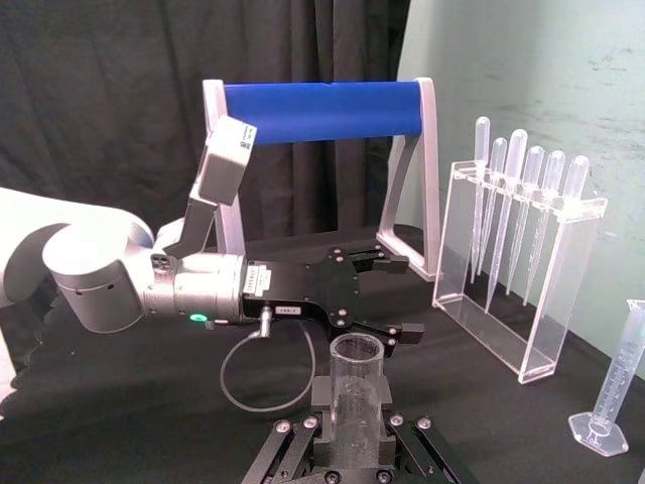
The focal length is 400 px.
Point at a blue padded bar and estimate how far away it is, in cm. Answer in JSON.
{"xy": [298, 111], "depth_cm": 48.7}
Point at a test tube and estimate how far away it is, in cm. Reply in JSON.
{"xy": [357, 352], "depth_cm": 14.9}
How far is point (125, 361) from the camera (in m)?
0.440
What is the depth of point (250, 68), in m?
1.030
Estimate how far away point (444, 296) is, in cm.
53.4
